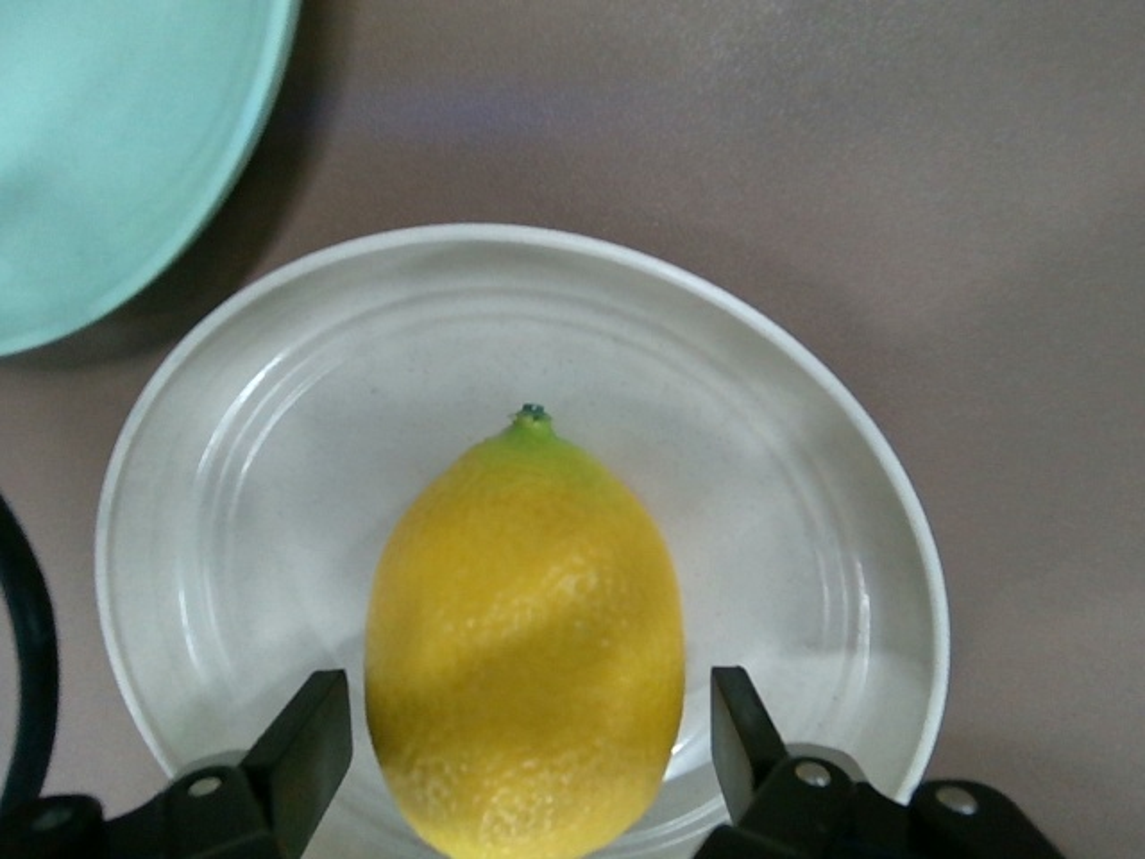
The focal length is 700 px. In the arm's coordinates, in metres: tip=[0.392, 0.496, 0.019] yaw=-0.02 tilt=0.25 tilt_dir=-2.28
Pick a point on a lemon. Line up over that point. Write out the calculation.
Lemon: at (526, 625)
Where the gripper would land: (531, 684)
Error right in the picture ≈ 0.005 m
Error up in the picture ≈ 0.032 m
Picture right, in the arm's axes = (cos(yaw), sin(yaw)) = (cos(-0.02), sin(-0.02)) = (1.000, -0.020)
Picture up, in the arm's axes = (-sin(yaw), cos(yaw)) = (0.020, 1.000)
Move = error right * picture right + error up * picture up = 0.005 * (1.000, -0.020) + 0.032 * (0.020, 1.000) = (0.006, 0.032) m
Target = tip + move = (0.392, 0.496) + (0.006, 0.032) = (0.398, 0.528) m
Distance to move = sqrt(0.006^2 + 0.032^2) = 0.033 m
Lined up already (within 0.02 m)? 0.033 >= 0.02, so no
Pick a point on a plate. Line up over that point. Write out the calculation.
Plate: at (276, 446)
Where the gripper would land: (531, 684)
Error right in the picture ≈ -0.071 m
Error up in the picture ≈ 0.050 m
Picture right, in the arm's axes = (cos(yaw), sin(yaw)) = (cos(-0.02), sin(-0.02)) = (1.000, -0.020)
Picture up, in the arm's axes = (-sin(yaw), cos(yaw)) = (0.020, 1.000)
Move = error right * picture right + error up * picture up = -0.071 * (1.000, -0.020) + 0.050 * (0.020, 1.000) = (-0.070, 0.051) m
Target = tip + move = (0.392, 0.496) + (-0.070, 0.051) = (0.322, 0.547) m
Distance to move = sqrt((-0.070)^2 + 0.051^2) = 0.087 m
Lined up already (within 0.02 m)? 0.087 >= 0.02, so no
